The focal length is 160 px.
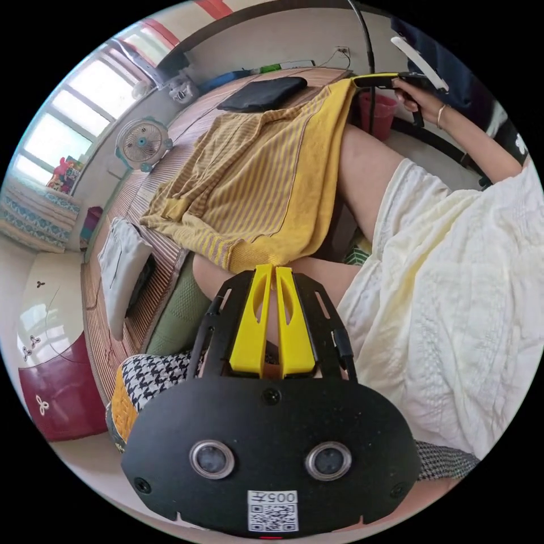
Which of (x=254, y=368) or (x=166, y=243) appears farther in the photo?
(x=166, y=243)

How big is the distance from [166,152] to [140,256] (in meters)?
0.692

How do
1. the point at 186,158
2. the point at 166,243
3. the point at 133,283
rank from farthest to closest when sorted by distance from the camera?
the point at 186,158 → the point at 166,243 → the point at 133,283

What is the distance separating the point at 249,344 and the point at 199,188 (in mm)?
429

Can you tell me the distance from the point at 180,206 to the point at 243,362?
438 millimetres

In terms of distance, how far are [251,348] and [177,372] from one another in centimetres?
38.0

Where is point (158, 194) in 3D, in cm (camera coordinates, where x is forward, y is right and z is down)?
(43.8, -40.9, -29.1)

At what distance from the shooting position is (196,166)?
0.400 m

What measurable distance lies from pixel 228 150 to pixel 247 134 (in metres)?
0.077

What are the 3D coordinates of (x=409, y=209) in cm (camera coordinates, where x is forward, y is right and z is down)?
(17.8, 21.0, -10.2)

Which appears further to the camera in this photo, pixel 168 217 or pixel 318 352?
pixel 168 217

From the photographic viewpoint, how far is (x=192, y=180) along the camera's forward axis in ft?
1.216

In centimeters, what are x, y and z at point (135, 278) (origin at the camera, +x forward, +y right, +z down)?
(32.4, -36.3, 0.6)

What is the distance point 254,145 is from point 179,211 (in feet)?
0.862

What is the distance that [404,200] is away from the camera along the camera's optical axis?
0.591 feet

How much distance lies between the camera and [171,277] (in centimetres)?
36.4

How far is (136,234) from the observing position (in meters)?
0.327

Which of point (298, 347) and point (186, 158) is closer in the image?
point (298, 347)

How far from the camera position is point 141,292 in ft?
1.290

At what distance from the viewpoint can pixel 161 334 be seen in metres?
0.345

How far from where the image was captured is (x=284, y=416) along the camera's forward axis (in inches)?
1.60

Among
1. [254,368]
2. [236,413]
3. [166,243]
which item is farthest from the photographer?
[166,243]

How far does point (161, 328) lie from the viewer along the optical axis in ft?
1.136
